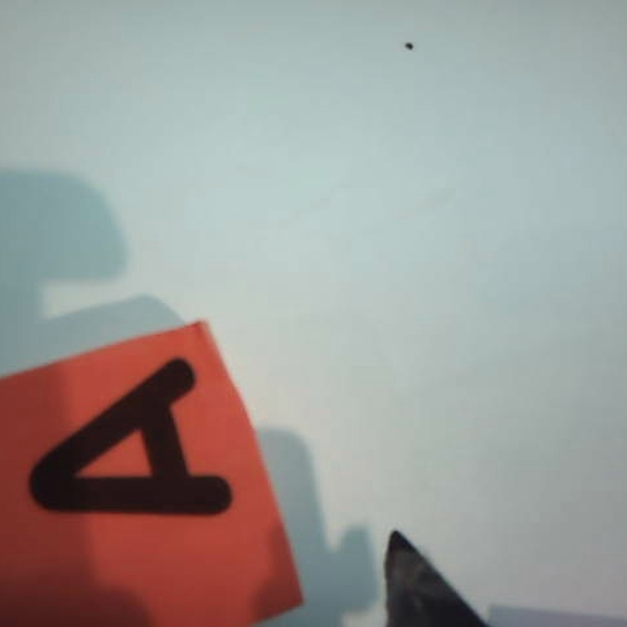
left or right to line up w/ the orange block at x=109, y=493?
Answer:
Left.
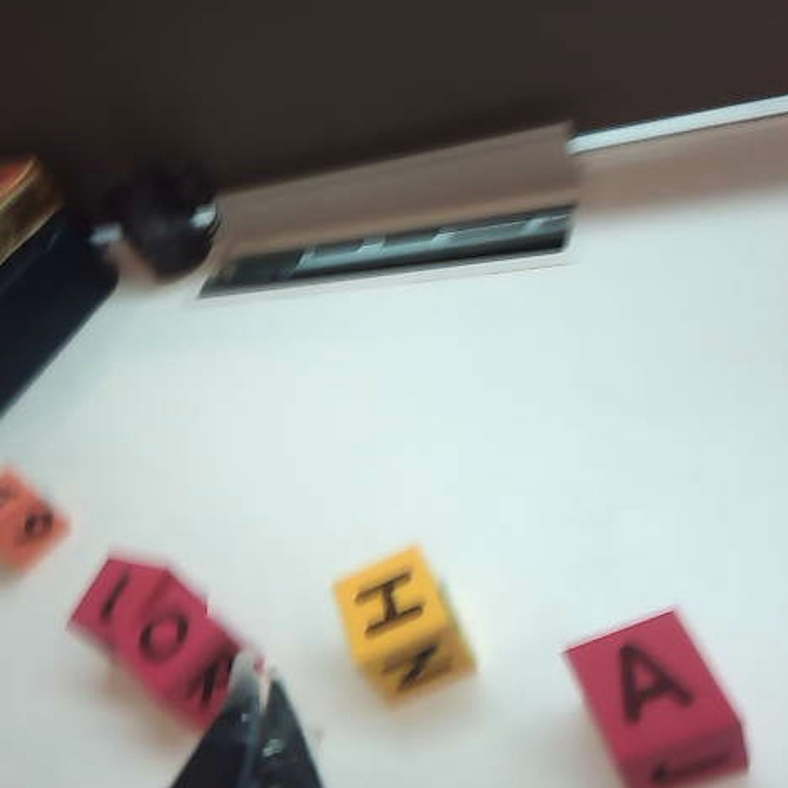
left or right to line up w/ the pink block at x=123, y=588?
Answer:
Left.
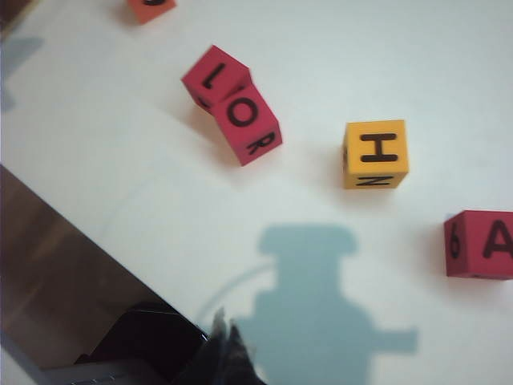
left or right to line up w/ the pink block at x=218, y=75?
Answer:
Left.
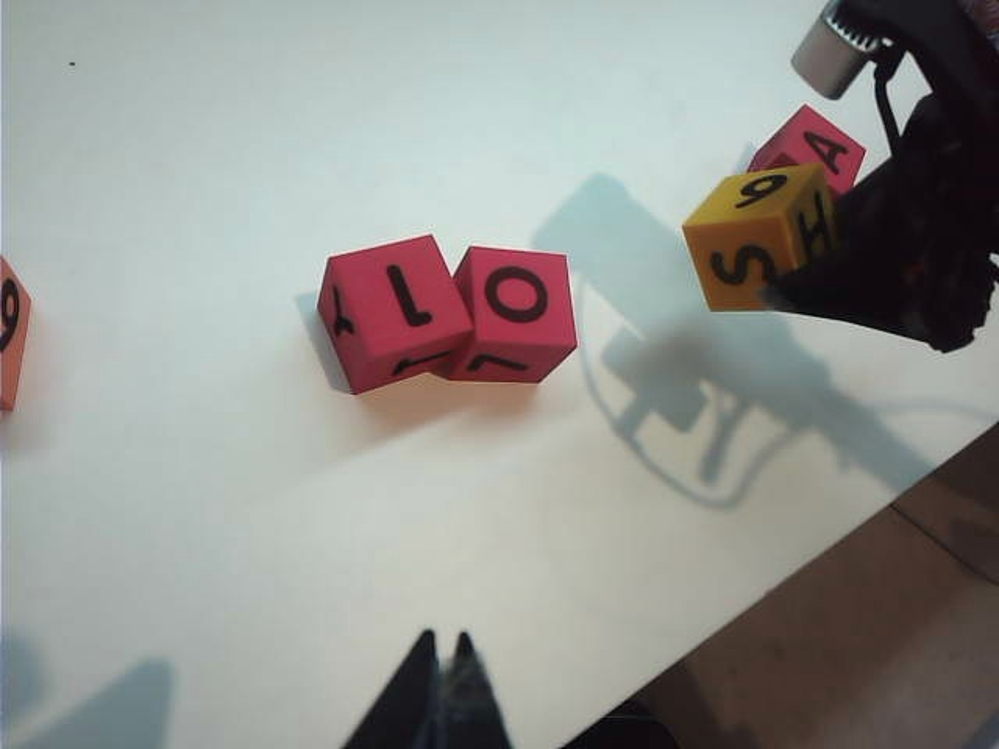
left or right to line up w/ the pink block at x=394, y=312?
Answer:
Left.
